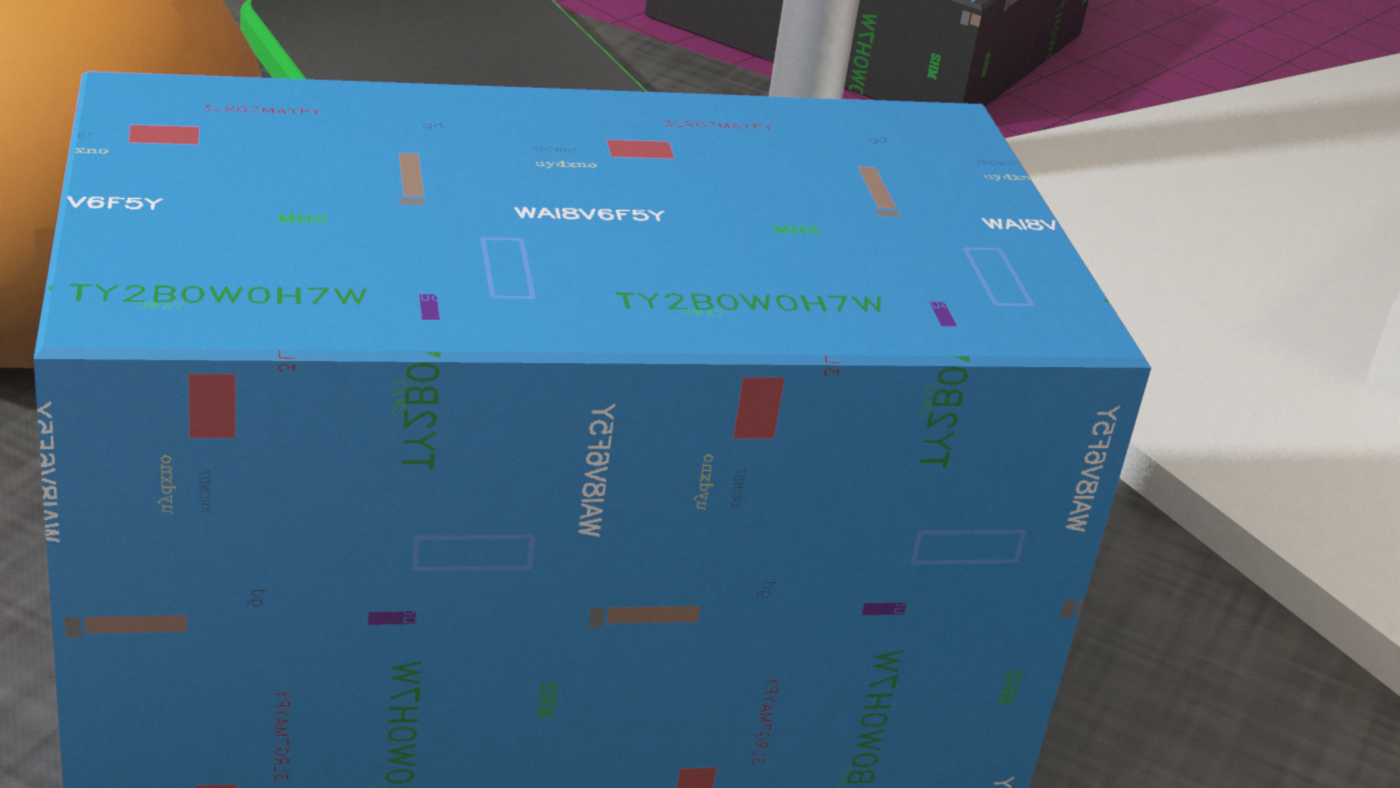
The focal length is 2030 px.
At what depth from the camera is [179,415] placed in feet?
0.685

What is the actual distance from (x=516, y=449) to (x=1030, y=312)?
2.41 inches

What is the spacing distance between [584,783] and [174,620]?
5.5 cm

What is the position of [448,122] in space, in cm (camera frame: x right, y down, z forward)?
(-3.1, -3.4, 25.5)

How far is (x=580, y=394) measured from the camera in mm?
216

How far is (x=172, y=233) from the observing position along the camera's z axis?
224mm

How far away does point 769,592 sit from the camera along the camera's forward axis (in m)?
0.236

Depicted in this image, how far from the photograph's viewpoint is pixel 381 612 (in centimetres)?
22.8

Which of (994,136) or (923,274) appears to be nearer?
(923,274)

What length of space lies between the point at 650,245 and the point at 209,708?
7.3 centimetres

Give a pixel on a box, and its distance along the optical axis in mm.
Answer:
(563, 439), 219 mm

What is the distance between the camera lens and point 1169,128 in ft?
1.444

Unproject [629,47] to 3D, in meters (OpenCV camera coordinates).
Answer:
(-0.016, -0.078, 0.458)

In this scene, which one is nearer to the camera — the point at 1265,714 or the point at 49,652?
the point at 49,652

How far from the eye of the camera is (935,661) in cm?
24.7

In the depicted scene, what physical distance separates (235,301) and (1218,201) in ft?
0.832

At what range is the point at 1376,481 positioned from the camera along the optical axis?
0.334 meters

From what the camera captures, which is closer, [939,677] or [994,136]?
[939,677]
